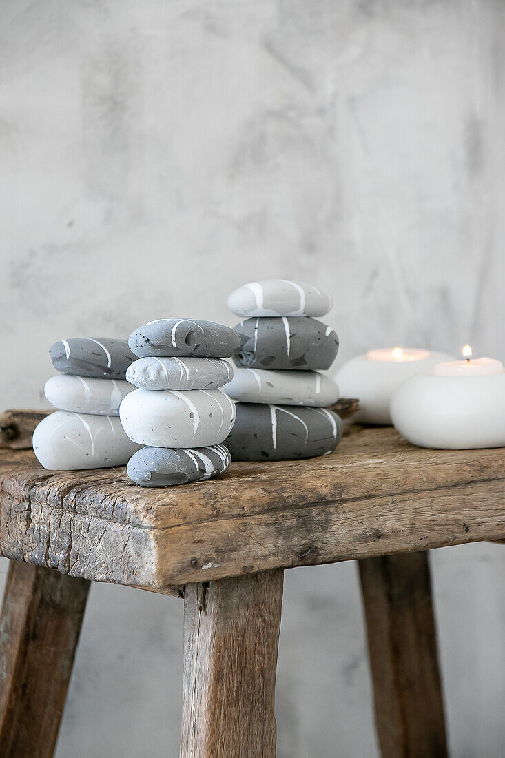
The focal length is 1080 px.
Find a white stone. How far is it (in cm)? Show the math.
Location: (178, 417)
Opposite edges: (120, 417), (234, 417)
Size in pixels = 234 - 120 = 114 px
Physical size ~ 7.4 cm
Distance = focal length * physical size / size in pixels = 1080 * 7.4 / 114 = 70.1 cm
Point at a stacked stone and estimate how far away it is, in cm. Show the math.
Location: (283, 373)
Opposite edges: (281, 279), (284, 459)
Size in pixels = sqrt((284 - 281)**2 + (459 - 279)**2) = 180 px
Physical size ~ 13.4 cm
Distance = focal length * physical size / size in pixels = 1080 * 13.4 / 180 = 80.4 cm
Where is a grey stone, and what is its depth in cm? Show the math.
Location: (283, 433)
Opposite edges: (227, 437), (342, 430)
Size in pixels = sqrt((342 - 227)**2 + (437 - 430)**2) = 115 px
Physical size ~ 8.5 cm
Distance = focal length * physical size / size in pixels = 1080 * 8.5 / 115 = 79.8 cm
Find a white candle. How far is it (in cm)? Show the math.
Location: (382, 379)
Opposite edges: (343, 395), (443, 353)
Size in pixels = sqrt((443 - 343)**2 + (395 - 353)**2) = 108 px
Physical size ~ 9.7 cm
Distance = focal length * physical size / size in pixels = 1080 * 9.7 / 108 = 97.0 cm
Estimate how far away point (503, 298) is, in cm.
126.3
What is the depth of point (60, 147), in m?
1.012
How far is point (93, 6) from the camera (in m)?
1.021
